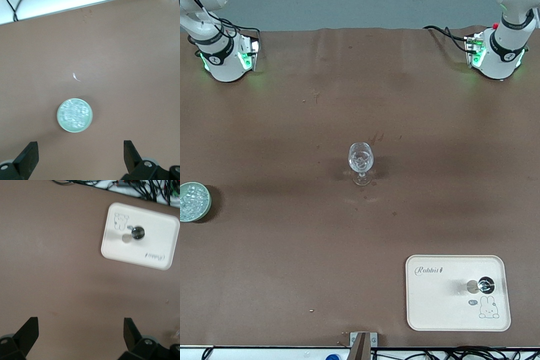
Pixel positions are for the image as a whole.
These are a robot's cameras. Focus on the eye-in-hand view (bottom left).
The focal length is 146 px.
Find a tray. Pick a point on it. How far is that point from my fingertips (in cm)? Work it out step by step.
Where the fingertips would meet: pixel (80, 326), depth ≈ 16.4 cm
Tray: pixel (156, 260), depth ≈ 61.1 cm
Ahead = object depth - fingertip depth = 61.1 - 16.4 = 44.7 cm
Right of the fingertips ≈ 29.1 cm
Down from the fingertips ≈ -10.8 cm
Straight-line distance = sqrt(ahead^2 + right^2 + down^2) = sqrt(44.7^2 + 29.1^2 + (-10.8)^2) = 54.4 cm
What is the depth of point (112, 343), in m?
0.622
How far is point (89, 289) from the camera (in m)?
0.595
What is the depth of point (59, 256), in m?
0.575
